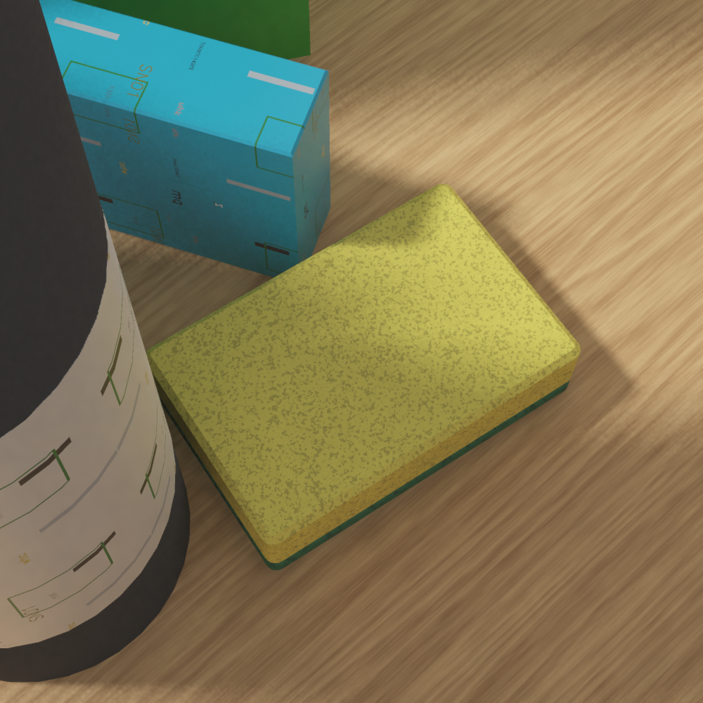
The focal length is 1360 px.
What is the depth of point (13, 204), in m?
0.198
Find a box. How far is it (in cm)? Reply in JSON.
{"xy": [197, 137], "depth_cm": 37.0}
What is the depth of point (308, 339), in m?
0.390
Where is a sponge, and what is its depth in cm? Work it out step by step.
Location: (360, 372)
Opposite edges: (202, 467), (517, 268)
Apparent size = √((517 − 202)² + (467 − 268)²) = 373 px
Real size ≈ 10.8 cm
Distance from the camera = focal length × real size / apparent size = 1360 × 10.8 / 373 = 39.4 cm
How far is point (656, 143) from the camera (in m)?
0.452
